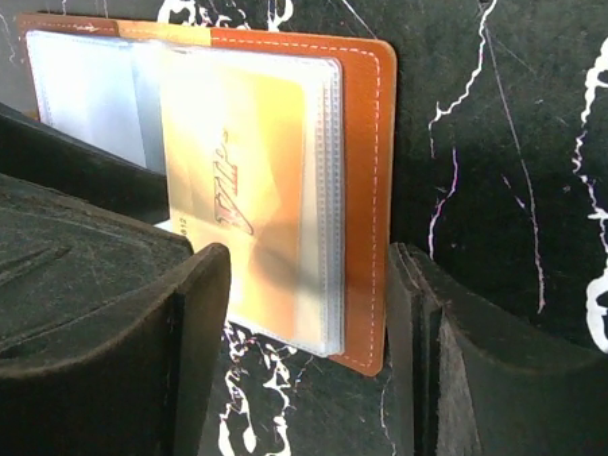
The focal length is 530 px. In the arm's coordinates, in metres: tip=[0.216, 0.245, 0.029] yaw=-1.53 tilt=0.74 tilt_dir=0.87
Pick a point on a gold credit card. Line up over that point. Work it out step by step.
Gold credit card: pixel (233, 120)
Going straight down, the gripper lands at: (316, 244)
Error right in the picture ≈ -0.027 m
Error up in the picture ≈ 0.033 m
Picture right, in the arm's axes = (cos(yaw), sin(yaw)) = (cos(-1.53), sin(-1.53)) = (0.041, -0.999)
Picture up, in the arm's axes = (-sin(yaw), cos(yaw)) = (0.999, 0.041)
Move = error right × picture right + error up × picture up = -0.027 × (0.041, -0.999) + 0.033 × (0.999, 0.041) = (0.032, 0.028) m
New position = tip + move = (0.216, 0.245) + (0.032, 0.028) = (0.248, 0.273) m
Distance to move = √(0.032² + 0.028²) = 0.043 m
Lined up before moving (within 0.02 m)? 0.043 ≥ 0.02, so no
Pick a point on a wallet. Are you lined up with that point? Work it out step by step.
Wallet: pixel (272, 140)
Going straight down, the gripper lands at: (316, 244)
Error right in the picture ≈ -0.014 m
Error up in the picture ≈ 0.030 m
Picture right, in the arm's axes = (cos(yaw), sin(yaw)) = (cos(-1.53), sin(-1.53)) = (0.041, -0.999)
Picture up, in the arm's axes = (-sin(yaw), cos(yaw)) = (0.999, 0.041)
Move = error right × picture right + error up × picture up = -0.014 × (0.041, -0.999) + 0.030 × (0.999, 0.041) = (0.029, 0.015) m
New position = tip + move = (0.216, 0.245) + (0.029, 0.015) = (0.245, 0.260) m
Distance to move = √(0.029² + 0.015²) = 0.033 m
Lined up (within 0.02 m)? 0.033 ≥ 0.02, so no
